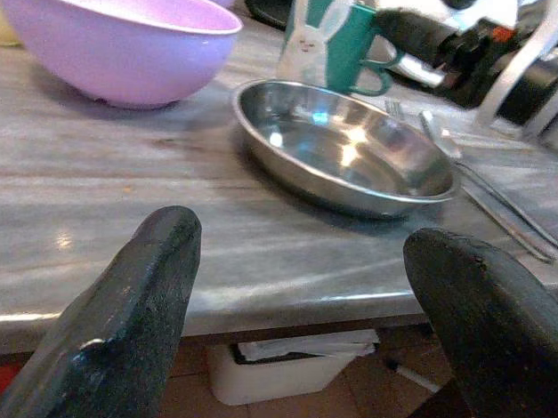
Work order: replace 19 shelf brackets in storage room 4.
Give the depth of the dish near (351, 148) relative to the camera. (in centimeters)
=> 26.8
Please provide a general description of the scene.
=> The photo shows a marbled grey tabletop holding tableware, including a purple-pink bowl, a metal dish, a green mug and some cutlery. Two dark gripper fingers extend into view from the lower edge, and part of a black robotic device is visible at the upper right. A white container rests on the tiled floor below.
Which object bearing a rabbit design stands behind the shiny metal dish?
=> A green mug.
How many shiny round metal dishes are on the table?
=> There is one shiny round metal dish on the table.
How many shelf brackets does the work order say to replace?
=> The work order says to replace 19 shelf brackets.
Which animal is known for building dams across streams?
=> The beaver.
